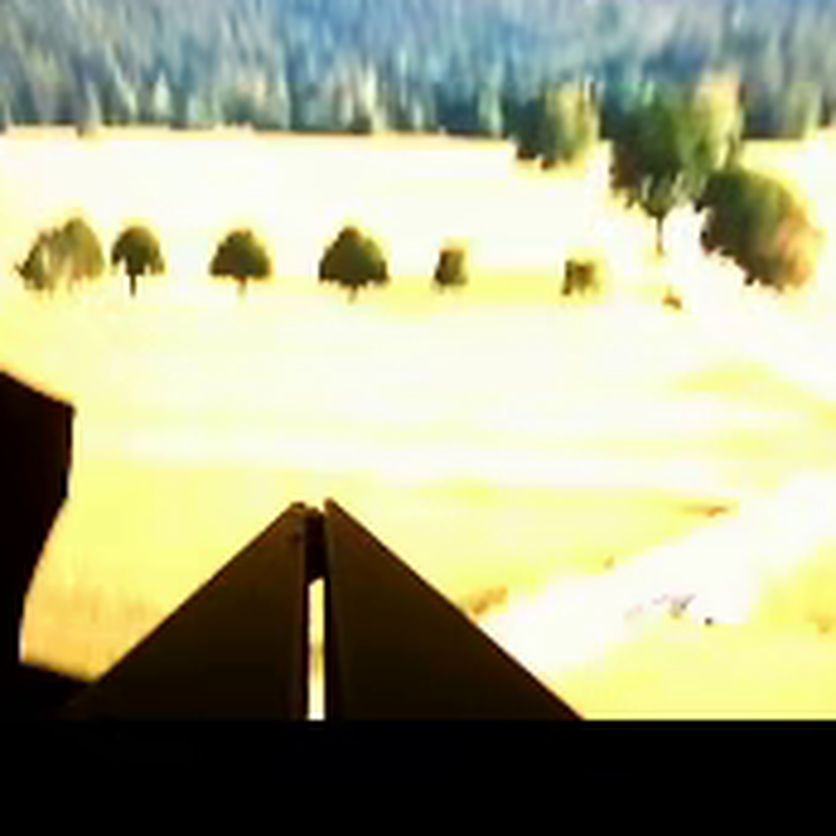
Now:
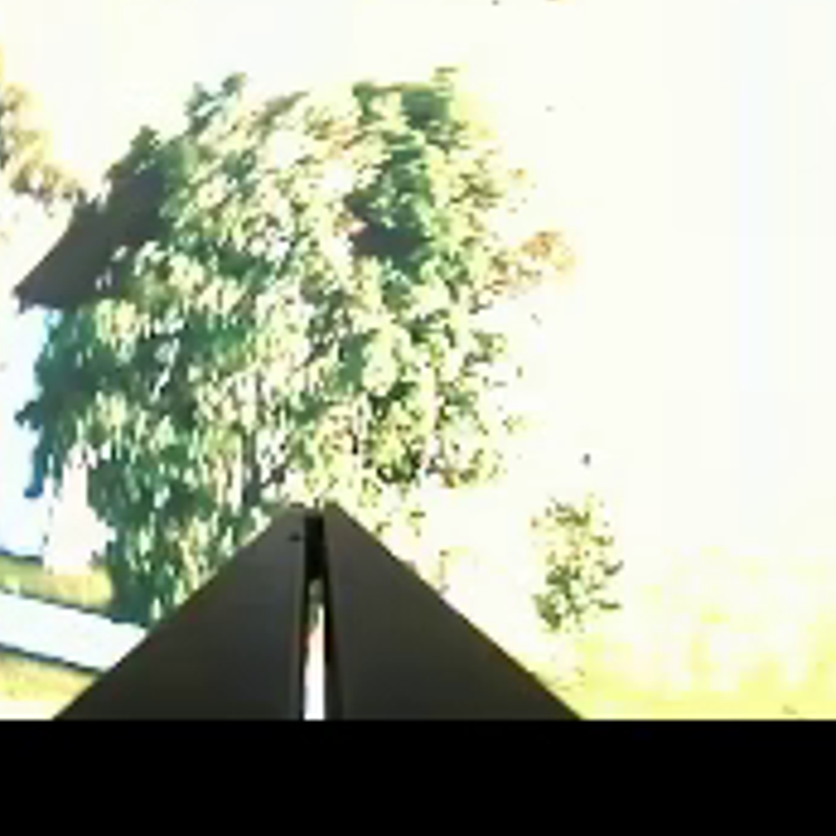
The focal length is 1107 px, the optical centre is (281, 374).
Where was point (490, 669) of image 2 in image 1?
on the gripper
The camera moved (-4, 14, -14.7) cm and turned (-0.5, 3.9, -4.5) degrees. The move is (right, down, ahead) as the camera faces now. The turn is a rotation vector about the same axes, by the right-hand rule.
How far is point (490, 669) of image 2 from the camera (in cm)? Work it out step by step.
Match in image 1: it moves with the camera, so can't triangulate
Depth ≈ 13.5 cm
